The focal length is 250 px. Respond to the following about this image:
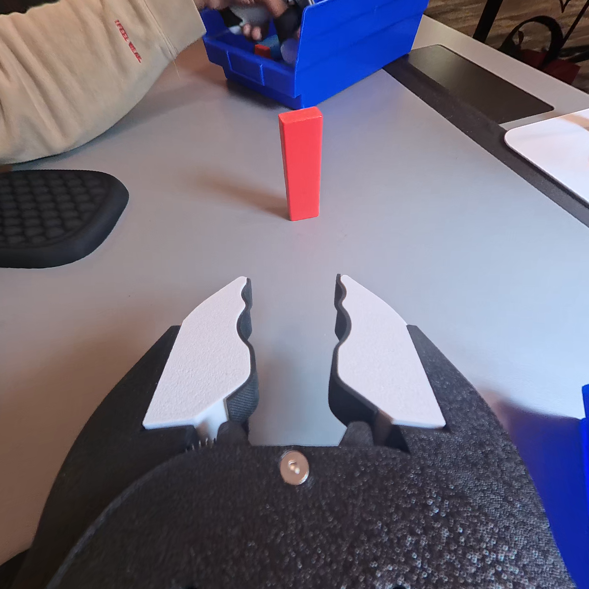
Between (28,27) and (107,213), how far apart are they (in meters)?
0.214

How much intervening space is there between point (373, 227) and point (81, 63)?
1.235ft

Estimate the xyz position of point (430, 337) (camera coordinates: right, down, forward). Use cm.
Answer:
(10.0, 3.2, 18.2)

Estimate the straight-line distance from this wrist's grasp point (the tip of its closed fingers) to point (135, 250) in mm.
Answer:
185

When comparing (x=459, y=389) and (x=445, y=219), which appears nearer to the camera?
(x=459, y=389)

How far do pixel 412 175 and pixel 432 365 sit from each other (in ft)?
0.861

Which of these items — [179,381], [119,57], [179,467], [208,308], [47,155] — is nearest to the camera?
[179,467]

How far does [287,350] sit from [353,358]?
110mm

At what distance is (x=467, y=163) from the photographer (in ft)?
0.908

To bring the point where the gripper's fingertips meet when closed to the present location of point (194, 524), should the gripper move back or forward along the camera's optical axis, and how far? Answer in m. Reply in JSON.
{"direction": "back", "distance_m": 0.102}

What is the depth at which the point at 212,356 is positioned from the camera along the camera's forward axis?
80mm

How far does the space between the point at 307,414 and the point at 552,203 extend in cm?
30.4

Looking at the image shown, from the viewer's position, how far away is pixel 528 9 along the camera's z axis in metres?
2.560

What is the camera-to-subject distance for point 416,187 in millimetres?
262

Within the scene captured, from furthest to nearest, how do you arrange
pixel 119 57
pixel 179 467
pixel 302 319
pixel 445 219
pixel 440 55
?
pixel 440 55, pixel 119 57, pixel 445 219, pixel 302 319, pixel 179 467

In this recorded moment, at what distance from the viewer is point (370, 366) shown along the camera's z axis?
0.249 feet

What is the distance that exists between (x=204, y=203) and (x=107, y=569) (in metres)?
0.279

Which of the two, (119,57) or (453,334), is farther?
(119,57)

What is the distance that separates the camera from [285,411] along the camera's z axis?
163mm

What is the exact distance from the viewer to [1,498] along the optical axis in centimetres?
14.8

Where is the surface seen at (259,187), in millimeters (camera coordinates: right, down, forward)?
(-39, -120, 277)

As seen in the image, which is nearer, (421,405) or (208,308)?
(421,405)

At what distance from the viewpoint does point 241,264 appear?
225mm

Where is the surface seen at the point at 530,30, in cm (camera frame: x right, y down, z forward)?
(217.5, -243.5, 227.9)

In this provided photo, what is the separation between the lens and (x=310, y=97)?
0.340 metres

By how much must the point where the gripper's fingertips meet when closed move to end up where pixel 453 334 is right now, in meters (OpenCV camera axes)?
(0.118, 0.038, 0.038)

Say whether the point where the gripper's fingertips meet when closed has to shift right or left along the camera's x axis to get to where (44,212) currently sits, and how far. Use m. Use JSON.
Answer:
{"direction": "left", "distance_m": 0.249}
